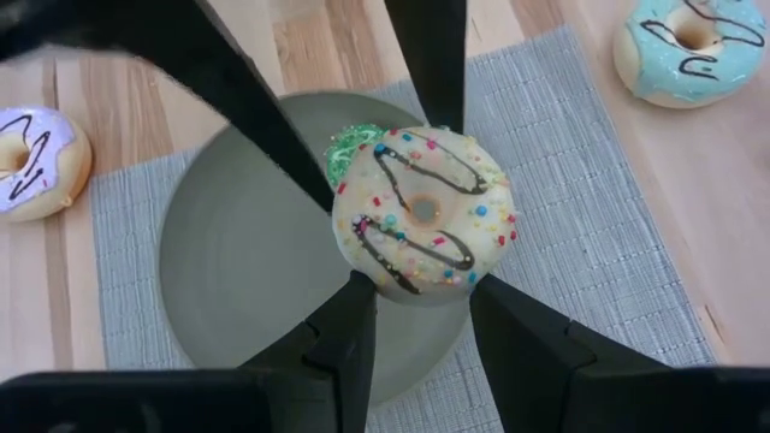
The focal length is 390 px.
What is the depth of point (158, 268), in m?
0.236
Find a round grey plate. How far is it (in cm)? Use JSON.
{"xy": [253, 270], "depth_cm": 25.0}
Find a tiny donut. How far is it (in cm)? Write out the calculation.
Pixel: (43, 142)
Edges: (46, 108), (46, 215)
Span in the image = 215 - 108 = 107 px
Physical span ≈ 7.5 cm
Distance = focal length × physical span / span in the image = 390 × 7.5 / 107 = 27.3 cm
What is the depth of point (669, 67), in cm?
23.0
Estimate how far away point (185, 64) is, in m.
0.090
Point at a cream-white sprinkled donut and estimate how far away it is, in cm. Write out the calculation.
Pixel: (424, 214)
Edges: (357, 149), (486, 272)
Span in the image = √((486 - 357)² + (272 - 149)²) = 178 px
Physical span ≈ 4.8 cm
Distance = focal length × physical span / span in the image = 390 × 4.8 / 178 = 10.5 cm
